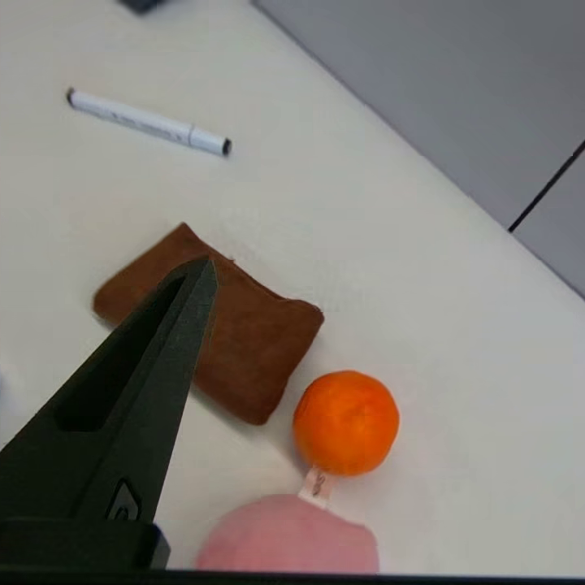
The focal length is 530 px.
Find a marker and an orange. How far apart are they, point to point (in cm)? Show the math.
Marker: pixel (110, 110), depth ≈ 50.3 cm
Orange: pixel (344, 419), depth ≈ 35.6 cm
Difference across the image ≈ 35.1 cm
Depth difference = 50.3 - 35.6 = 14.7 cm
Straight-line distance = √(difference across the image² + depth difference²) = √(35.1² + 14.7²) = 38.1 cm
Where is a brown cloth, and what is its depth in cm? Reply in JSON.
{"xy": [265, 326], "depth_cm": 40.3}
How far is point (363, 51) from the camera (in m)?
0.548
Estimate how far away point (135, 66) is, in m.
0.552
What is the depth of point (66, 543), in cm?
6.1
